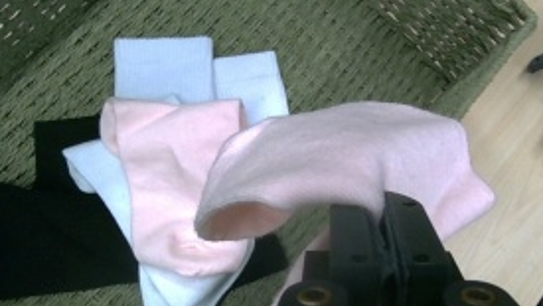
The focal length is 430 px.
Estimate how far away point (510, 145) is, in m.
0.393
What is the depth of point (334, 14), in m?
0.356
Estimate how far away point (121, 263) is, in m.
0.298
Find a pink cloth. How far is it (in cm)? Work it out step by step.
Pixel: (164, 137)
Endpoints: (173, 106), (176, 272)
Apparent size = sqrt((176 - 173)**2 + (272 - 106)**2) = 166 px
Real size ~ 10.8 cm
Distance from the camera = focal length * real size / apparent size = 430 * 10.8 / 166 = 28.0 cm
